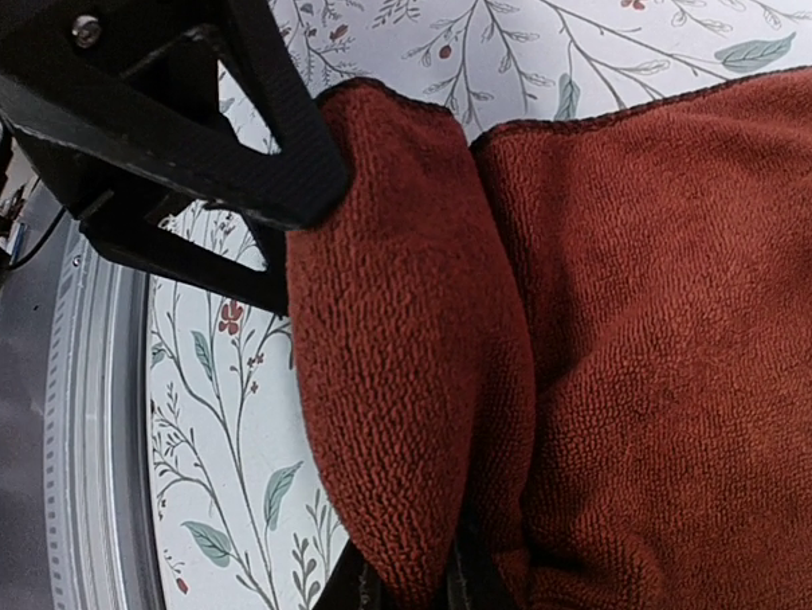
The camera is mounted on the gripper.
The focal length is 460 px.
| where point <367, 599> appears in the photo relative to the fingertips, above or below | below |
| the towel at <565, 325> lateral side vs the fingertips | right |
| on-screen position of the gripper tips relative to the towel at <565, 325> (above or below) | below |
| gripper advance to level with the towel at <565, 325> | 3 centimetres |
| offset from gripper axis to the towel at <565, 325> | right by 4 centimetres, then up by 3 centimetres |
